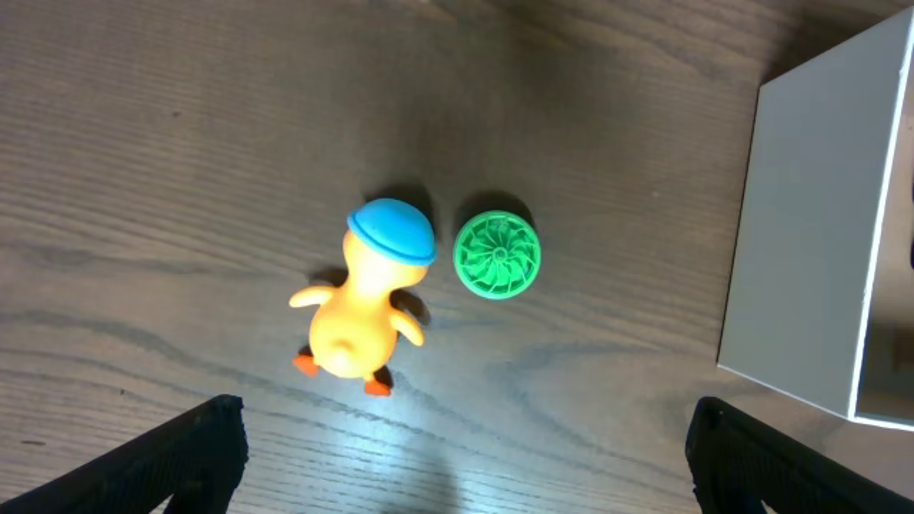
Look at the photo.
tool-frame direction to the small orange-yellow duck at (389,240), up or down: down
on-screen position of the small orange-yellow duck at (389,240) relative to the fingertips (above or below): above
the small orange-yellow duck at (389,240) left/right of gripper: left
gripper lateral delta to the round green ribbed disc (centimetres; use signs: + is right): 2.1
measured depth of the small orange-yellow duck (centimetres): 24.7
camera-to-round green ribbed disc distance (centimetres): 27.0
